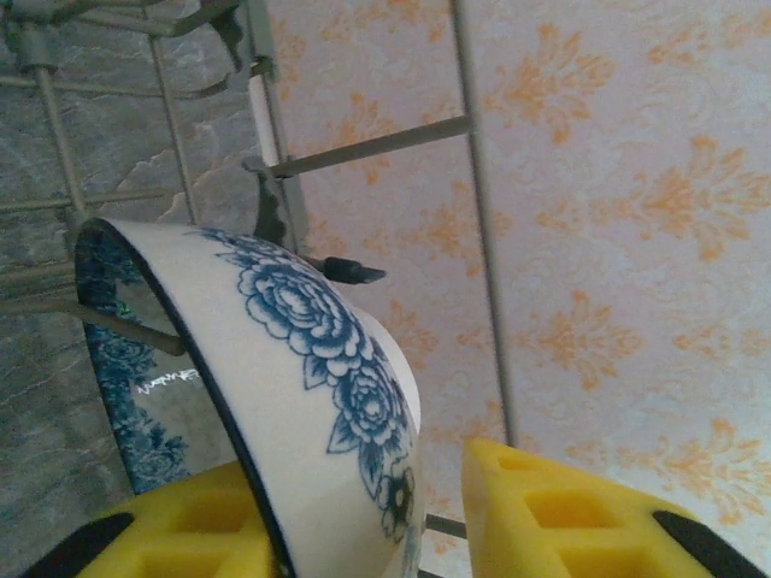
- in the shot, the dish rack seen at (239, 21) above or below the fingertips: above
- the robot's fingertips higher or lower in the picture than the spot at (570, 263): lower
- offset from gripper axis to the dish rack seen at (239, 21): left 0.055 meters, then up 0.085 meters
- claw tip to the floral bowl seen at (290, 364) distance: 0.037 meters
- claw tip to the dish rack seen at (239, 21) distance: 0.161 meters
